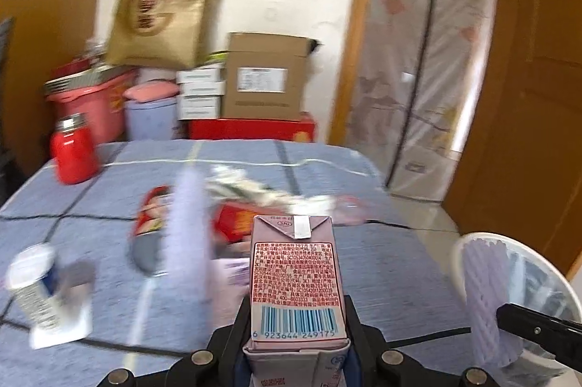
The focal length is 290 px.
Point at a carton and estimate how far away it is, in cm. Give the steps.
Location: (297, 290)
Edge pixels: (250, 305), (344, 305)
Size in pixels = 344 - 250 = 94 px
Actual size ≈ 3.3 cm
Depth = focal length · actual size / size in pixels = 290 · 3.3 / 94 = 10.2 cm
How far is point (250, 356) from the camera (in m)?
0.083
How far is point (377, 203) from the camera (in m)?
0.388
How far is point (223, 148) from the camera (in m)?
0.488
